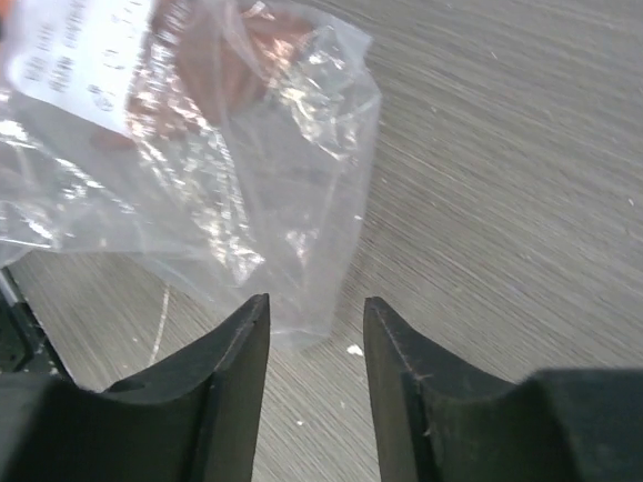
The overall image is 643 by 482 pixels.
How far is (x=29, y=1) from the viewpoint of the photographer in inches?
7.69

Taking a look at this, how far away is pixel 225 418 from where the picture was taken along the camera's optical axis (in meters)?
0.08

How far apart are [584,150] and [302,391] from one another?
25.6 cm

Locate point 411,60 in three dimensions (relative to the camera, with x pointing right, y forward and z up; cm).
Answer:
(7.6, 37.3, 15.3)

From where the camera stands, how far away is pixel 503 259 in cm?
29.0

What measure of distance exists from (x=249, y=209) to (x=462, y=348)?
0.659 ft

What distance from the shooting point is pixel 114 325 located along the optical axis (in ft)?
1.28

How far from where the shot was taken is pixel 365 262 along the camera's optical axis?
32.4cm

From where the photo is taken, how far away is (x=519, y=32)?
1.133 feet

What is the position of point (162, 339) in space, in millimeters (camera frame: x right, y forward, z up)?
(-134, 366, -83)

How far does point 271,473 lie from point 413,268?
174mm

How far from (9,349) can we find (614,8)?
59.5cm

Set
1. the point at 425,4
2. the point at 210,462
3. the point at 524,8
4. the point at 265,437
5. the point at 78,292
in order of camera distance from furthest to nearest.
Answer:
the point at 78,292
the point at 425,4
the point at 524,8
the point at 265,437
the point at 210,462

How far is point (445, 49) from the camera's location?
365 mm

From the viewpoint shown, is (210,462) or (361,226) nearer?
(210,462)

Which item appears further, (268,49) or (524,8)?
(268,49)

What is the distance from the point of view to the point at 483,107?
1.097 ft

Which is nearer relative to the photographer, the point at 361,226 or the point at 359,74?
the point at 361,226

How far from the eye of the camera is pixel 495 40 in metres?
0.35

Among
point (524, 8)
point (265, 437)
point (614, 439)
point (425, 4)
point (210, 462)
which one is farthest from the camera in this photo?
point (425, 4)

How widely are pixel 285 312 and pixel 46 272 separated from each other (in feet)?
0.93

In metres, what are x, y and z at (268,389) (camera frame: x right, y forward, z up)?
(-0.039, 0.317, -0.109)

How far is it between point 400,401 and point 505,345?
0.723 feet
